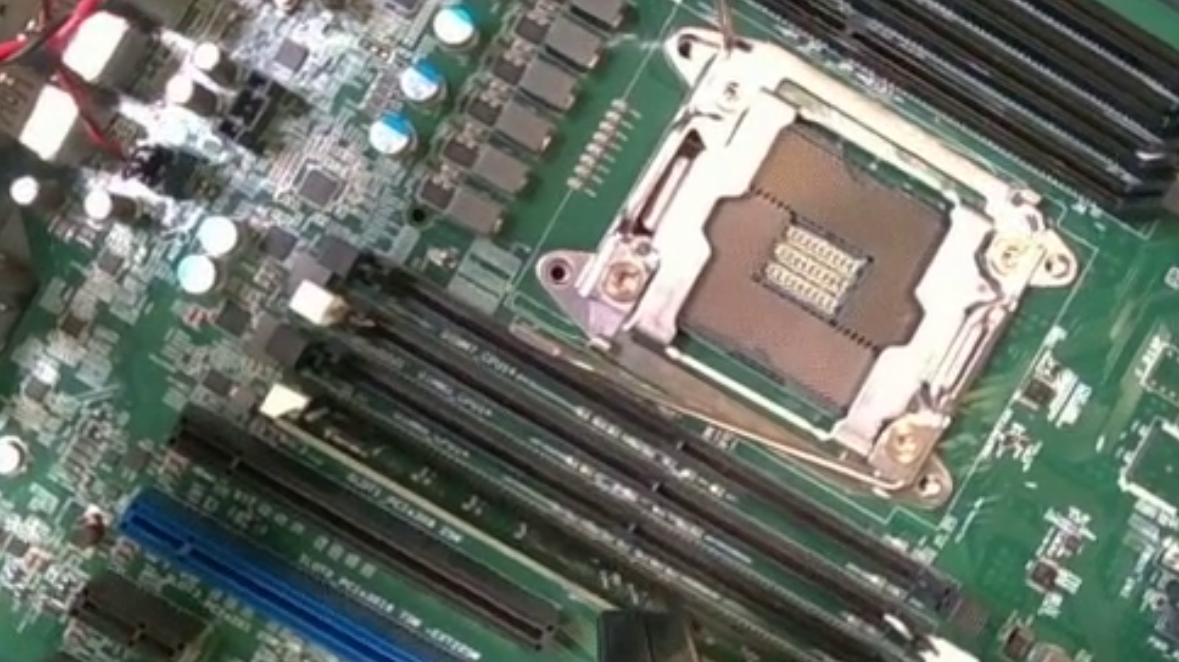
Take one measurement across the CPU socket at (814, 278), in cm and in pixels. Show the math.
True size: about 8.4 cm
Endpoints: (640, 178), (978, 372)
Apparent size = sqrt((978 - 640)^2 + (372 - 178)^2) = 390 px
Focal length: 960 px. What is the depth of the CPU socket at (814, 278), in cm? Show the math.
Distance = focal length * true size / apparent size = 960 * 8.4 / 390 = 20.7 cm
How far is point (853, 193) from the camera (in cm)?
20.8
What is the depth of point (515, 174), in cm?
20.2
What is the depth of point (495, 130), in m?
0.21
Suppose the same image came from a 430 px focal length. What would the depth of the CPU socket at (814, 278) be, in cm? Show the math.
Distance = focal length * true size / apparent size = 430 * 8.4 / 390 = 9.3 cm
